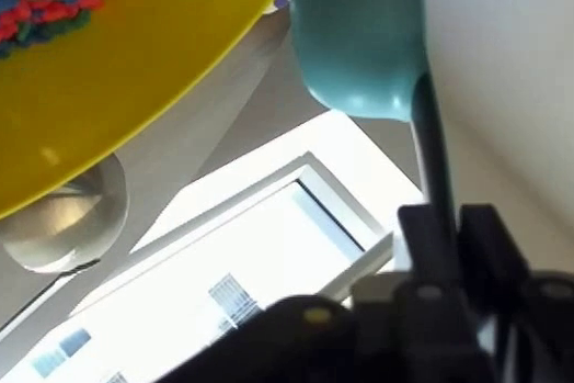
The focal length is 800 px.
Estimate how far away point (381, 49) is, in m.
0.186
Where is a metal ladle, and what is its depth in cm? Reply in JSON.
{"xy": [60, 233], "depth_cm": 36.2}
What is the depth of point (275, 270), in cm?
193.3
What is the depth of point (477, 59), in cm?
170.9
